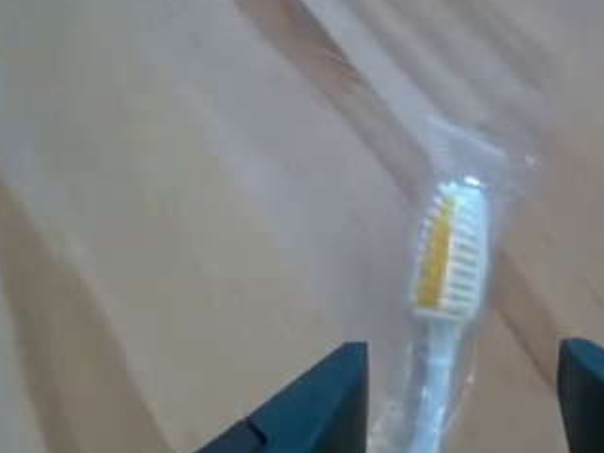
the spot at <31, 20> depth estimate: 8.8 inches
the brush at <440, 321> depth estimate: 5.4 inches
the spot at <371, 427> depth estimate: 5.6 inches
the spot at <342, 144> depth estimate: 6.5 inches
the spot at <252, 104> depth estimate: 7.1 inches
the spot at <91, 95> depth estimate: 8.0 inches
